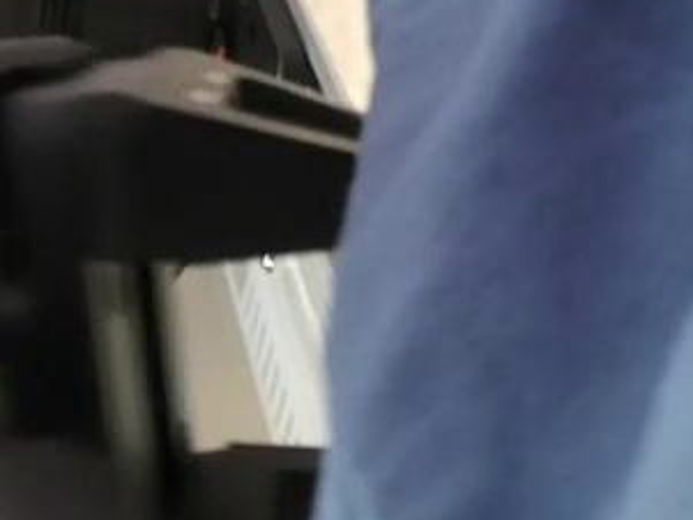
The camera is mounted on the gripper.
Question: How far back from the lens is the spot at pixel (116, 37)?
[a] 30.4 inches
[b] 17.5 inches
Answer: b

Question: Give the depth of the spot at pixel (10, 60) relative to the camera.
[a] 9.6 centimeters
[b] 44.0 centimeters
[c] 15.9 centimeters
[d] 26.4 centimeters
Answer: c

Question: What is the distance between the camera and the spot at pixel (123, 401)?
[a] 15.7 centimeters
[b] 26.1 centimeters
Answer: a

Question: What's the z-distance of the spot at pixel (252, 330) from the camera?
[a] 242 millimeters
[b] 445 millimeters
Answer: b

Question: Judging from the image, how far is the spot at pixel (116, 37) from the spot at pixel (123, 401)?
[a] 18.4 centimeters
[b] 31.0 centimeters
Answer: b

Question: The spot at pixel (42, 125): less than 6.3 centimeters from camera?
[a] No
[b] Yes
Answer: a

